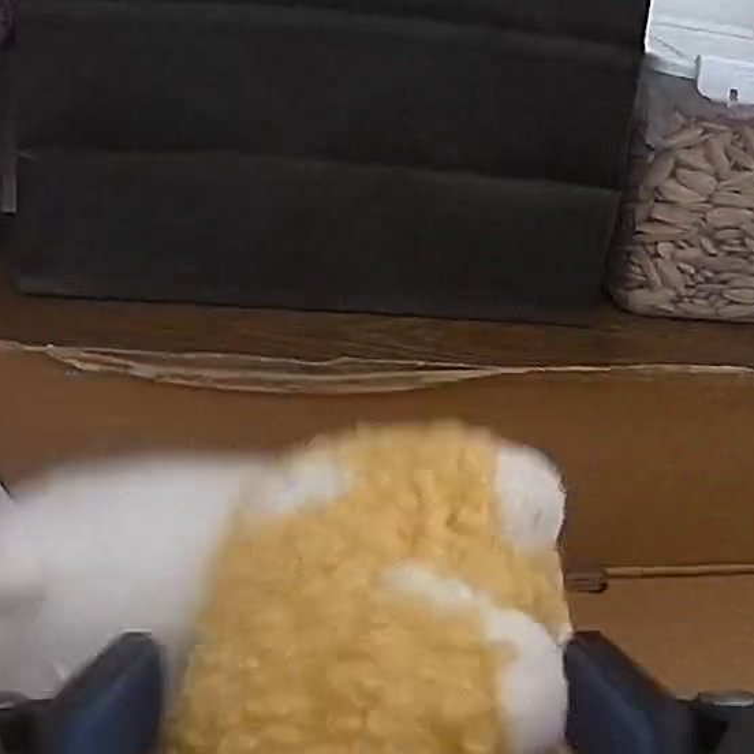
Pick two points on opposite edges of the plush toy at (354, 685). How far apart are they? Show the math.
Physical span ≈ 4.7 cm
Edges: (184, 678), (564, 695)
Span in pixels = √((564 − 184)² + (695 − 678)²) = 380 px
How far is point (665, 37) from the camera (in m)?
0.442
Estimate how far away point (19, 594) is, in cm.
15.3
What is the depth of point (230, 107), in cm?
40.2
